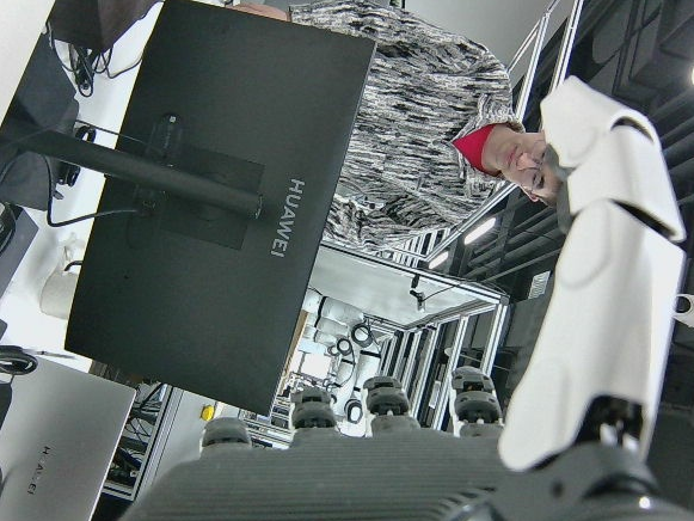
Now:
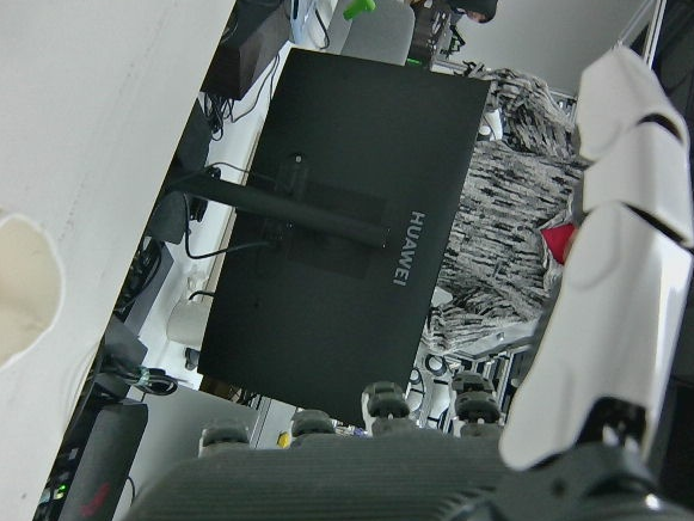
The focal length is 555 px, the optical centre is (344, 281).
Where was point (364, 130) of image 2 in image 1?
[243, 90]
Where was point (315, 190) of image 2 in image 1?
[190, 154]
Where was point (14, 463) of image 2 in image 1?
out of view
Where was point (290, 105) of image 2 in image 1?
[164, 60]
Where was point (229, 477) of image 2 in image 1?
on the gripper
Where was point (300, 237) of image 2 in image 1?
[173, 204]
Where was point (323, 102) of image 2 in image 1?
[199, 58]
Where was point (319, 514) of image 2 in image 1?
on the gripper
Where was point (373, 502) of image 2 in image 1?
on the gripper
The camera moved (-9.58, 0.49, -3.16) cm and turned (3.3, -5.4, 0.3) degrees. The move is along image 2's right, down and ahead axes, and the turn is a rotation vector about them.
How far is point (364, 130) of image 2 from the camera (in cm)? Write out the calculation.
In image 1: (243, 90)
Lens distortion: small
Without the rotation = (243, 90) rotated by (-3.3, 5.4, -0.3) degrees = (297, 128)
Parallax in x = 297 − 364 = -67 px
Pixels from centre = 297 − 344 = -47 px
Depth = (focal length × move right − pixels from centre × move ahead) ÷ parallax = (555 × (-9.58) − (-47) × (-3.16)) ÷ (-67) = (-5316.9 − 148.52) ÷ (-67) = -5465.42 ÷ (-67) = 81.6 cm
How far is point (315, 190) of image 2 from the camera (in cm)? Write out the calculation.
In image 1: (190, 154)
Lens distortion: small
Without the rotation = (190, 154) rotated by (-3.3, 5.4, -0.3) degrees = (246, 190)
Parallax in x = 246 − 315 = -69 px
Pixels from centre = 246 − 344 = -98 px
Depth = (focal length × move right − pixels from centre × move ahead) ÷ parallax = (555 × (-9.58) − (-98) × (-3.16)) ÷ (-69) = (-5316.9 − 309.68) ÷ (-69) = -5626.58 ÷ (-69) = 81.5 cm
